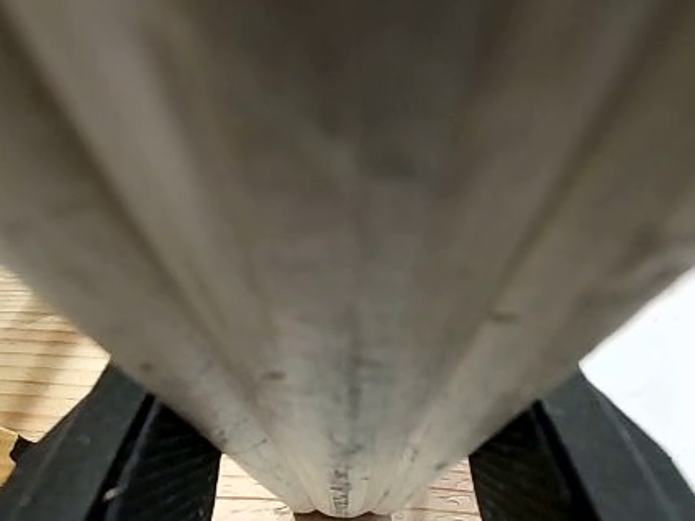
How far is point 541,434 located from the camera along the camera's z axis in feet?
0.21

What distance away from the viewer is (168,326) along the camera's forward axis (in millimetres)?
52

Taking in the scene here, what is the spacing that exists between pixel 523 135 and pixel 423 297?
0.056 ft

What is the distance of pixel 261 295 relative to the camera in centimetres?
4.8

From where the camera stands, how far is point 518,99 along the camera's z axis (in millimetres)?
37

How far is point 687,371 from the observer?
0.738 ft

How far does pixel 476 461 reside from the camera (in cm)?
8.2

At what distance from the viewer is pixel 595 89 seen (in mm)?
37

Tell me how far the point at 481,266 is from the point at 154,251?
3.0cm

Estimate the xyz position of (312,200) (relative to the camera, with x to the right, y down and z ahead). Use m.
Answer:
(-0.003, -0.005, 0.040)

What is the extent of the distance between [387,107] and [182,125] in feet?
0.05

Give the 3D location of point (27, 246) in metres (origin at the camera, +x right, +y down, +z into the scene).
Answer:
(-0.028, -0.001, 0.043)

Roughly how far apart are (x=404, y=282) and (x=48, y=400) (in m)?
0.18

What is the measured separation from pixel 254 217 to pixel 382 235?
11mm

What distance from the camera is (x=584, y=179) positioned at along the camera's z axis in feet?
0.13

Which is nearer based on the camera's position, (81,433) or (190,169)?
(190,169)

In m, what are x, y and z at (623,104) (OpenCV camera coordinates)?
(0.020, -0.012, 0.038)

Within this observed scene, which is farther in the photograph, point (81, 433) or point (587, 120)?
point (81, 433)

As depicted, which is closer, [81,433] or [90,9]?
[90,9]

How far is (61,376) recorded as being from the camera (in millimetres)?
187
